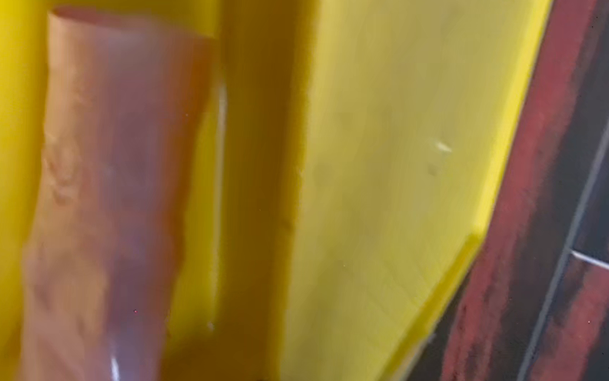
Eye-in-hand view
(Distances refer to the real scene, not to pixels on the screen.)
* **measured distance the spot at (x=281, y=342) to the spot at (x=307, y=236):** 2 cm
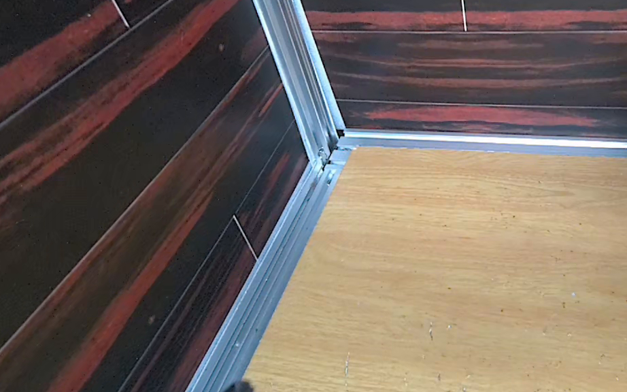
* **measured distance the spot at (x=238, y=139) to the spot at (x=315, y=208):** 13 cm
